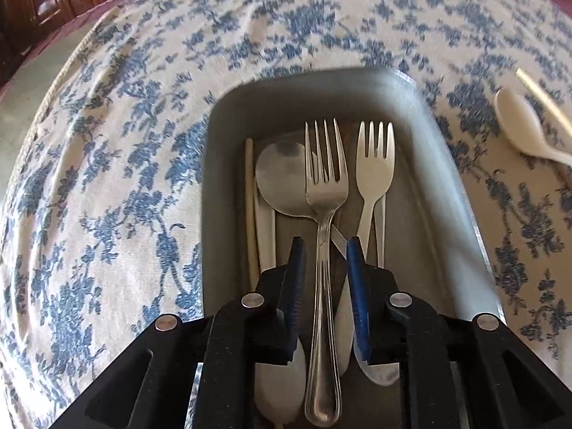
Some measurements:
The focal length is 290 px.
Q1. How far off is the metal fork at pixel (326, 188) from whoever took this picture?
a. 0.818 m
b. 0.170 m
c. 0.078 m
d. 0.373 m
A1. b

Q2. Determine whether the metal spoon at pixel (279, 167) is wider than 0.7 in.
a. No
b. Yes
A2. b

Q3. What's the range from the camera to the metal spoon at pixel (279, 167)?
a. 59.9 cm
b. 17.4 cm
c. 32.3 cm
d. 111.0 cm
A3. b

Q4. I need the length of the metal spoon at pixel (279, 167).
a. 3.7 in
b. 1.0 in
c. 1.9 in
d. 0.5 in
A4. c

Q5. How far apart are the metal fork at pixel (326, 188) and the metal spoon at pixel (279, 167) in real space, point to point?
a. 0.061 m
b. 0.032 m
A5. b

